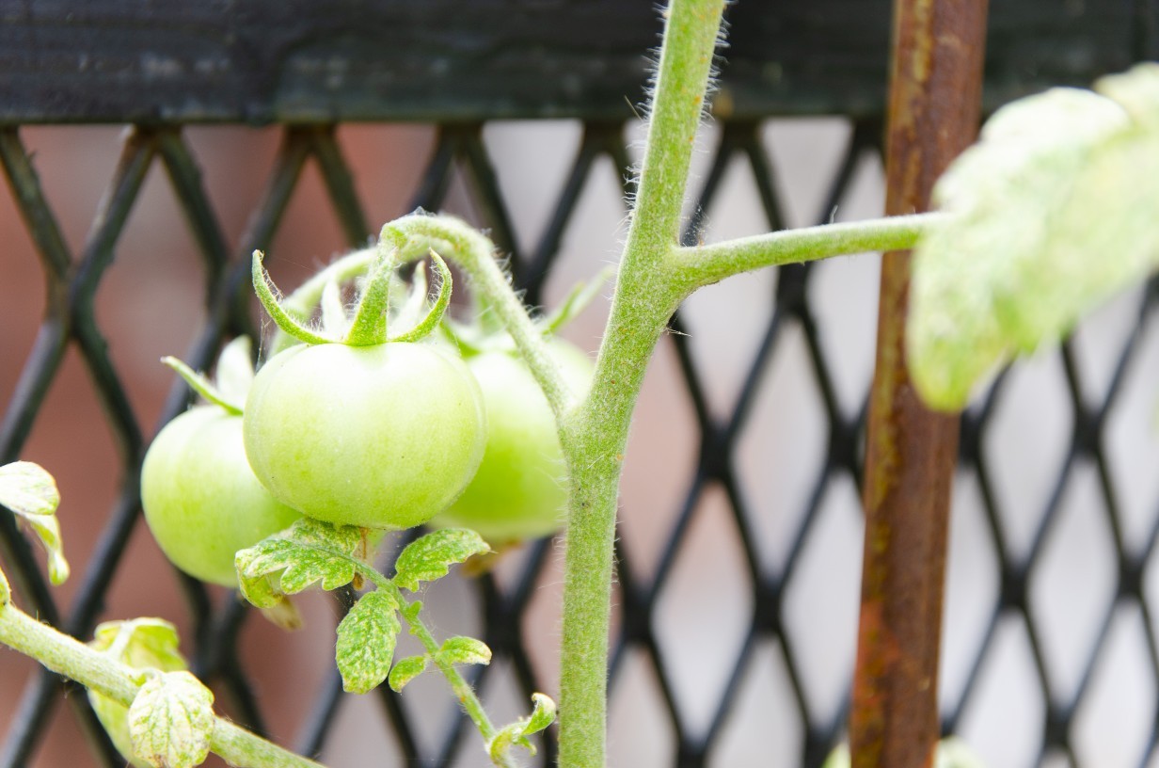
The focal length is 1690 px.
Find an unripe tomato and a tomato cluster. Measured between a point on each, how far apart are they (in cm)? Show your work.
Unripe tomato: pixel (365, 430), depth ≈ 35.3 cm
Tomato cluster: pixel (360, 450), depth ≈ 35.3 cm
Offset across the image ≈ 0.4 cm
Depth offset = 35.3 - 35.3 = 0.0 cm
Total distance = √(offset across the image² + depth offset²) = √(0.4² + 0.0²) = 0.4 cm
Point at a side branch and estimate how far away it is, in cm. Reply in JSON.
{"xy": [796, 246], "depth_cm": 34.0}
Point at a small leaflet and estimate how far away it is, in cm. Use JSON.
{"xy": [298, 560], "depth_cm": 35.8}
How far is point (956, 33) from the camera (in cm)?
41.4
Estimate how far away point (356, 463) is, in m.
0.353
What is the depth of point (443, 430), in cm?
36.0
